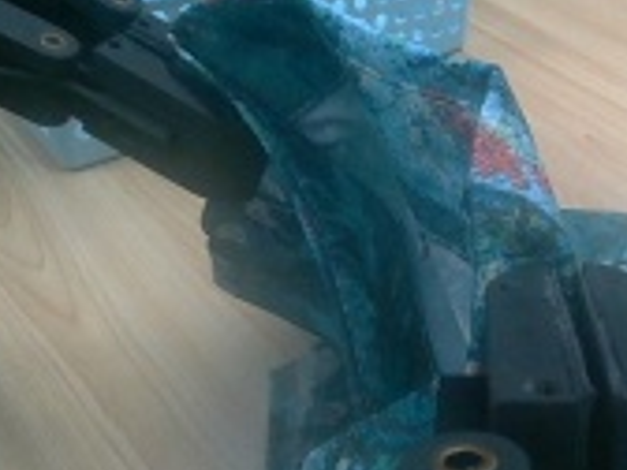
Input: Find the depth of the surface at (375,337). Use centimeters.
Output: It's roughly 15.1 cm from the lens.
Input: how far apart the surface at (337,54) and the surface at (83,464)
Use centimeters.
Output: Approximately 20.6 cm.
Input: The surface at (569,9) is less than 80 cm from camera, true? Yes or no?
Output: Yes
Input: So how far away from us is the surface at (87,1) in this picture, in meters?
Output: Approximately 0.205 m.
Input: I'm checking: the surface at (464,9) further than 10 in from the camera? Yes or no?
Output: Yes
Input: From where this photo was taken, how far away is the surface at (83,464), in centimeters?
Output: 29.9 cm, roughly.
